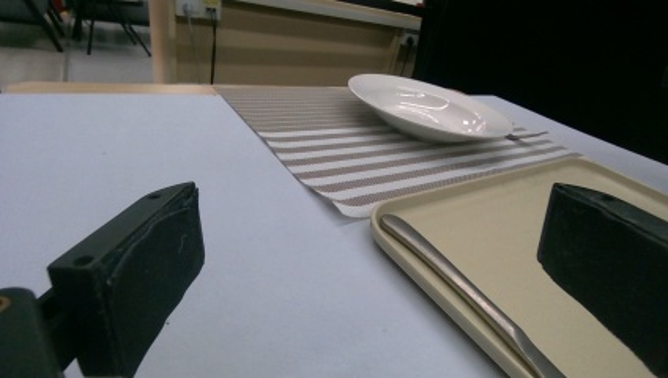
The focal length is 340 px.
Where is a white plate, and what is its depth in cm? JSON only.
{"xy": [432, 112], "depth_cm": 49.5}
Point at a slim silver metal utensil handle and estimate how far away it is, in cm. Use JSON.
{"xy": [393, 224], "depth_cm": 23.7}
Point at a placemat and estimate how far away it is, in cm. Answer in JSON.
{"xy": [352, 158], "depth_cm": 33.4}
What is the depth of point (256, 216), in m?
0.229
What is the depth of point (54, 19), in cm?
273.6
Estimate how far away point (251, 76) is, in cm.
161.7
